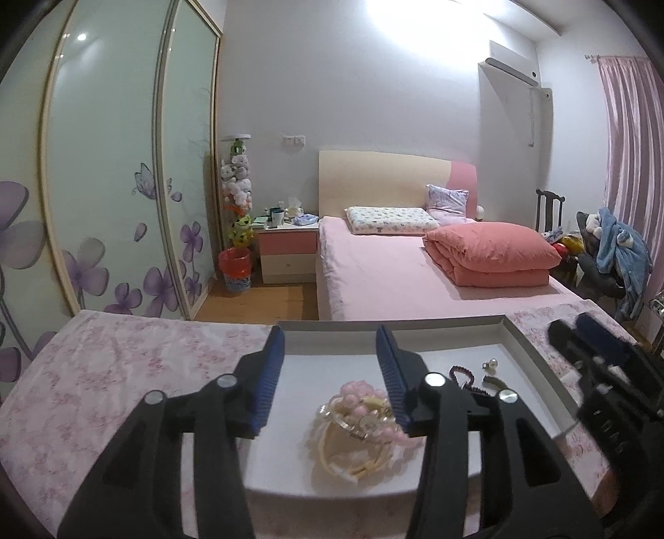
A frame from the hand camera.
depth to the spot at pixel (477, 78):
168 cm
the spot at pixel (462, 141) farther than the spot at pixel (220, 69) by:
42 cm
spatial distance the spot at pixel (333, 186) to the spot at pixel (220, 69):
152 cm
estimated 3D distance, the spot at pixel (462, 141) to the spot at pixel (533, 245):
145 cm
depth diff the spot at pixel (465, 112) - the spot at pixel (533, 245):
82 cm
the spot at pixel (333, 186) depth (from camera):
201 cm
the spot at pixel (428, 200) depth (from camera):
203 cm
